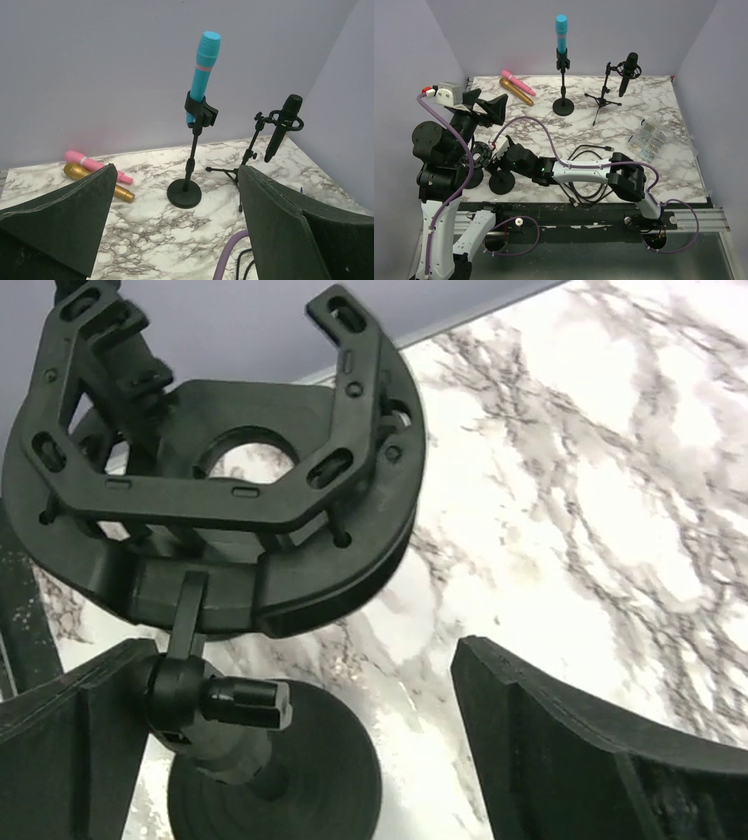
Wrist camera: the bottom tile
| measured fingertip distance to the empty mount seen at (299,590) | 2.8 cm. |
